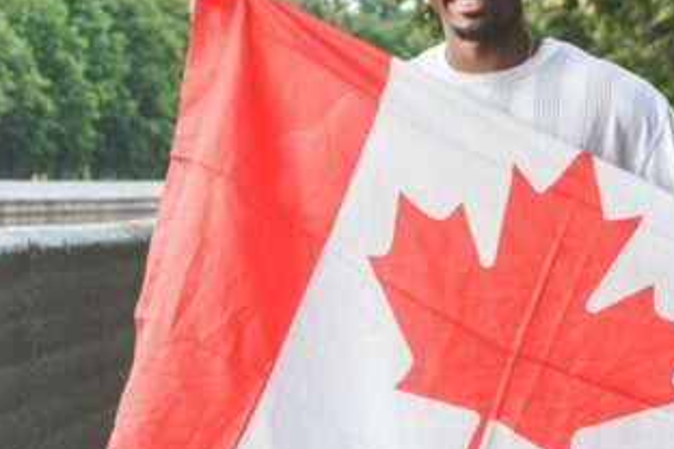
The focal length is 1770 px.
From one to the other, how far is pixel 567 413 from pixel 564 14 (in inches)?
1276

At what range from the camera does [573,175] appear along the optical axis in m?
3.36

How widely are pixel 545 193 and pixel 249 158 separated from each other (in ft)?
2.16

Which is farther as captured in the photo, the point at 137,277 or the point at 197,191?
the point at 137,277

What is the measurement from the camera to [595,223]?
11.2ft

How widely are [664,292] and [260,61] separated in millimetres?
990

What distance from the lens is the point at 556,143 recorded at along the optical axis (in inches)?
131

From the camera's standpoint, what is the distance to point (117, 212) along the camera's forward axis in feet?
158

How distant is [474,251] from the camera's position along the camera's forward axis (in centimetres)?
349

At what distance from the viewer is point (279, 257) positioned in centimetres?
362

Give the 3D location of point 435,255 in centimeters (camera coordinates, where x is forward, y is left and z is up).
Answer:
(350, -19, -6)

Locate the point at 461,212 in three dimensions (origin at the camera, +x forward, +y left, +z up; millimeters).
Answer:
(3498, -246, 24)

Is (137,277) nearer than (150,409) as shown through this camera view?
No

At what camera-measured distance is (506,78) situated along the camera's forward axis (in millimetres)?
3306

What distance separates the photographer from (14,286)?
6849mm

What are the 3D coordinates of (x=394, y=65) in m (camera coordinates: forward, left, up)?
(3.56, -0.12, 0.32)

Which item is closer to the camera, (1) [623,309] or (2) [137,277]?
(1) [623,309]

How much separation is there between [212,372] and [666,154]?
3.33 ft

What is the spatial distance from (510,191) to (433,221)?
0.18m

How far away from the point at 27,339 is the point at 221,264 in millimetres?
3517

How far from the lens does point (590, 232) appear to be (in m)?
3.41
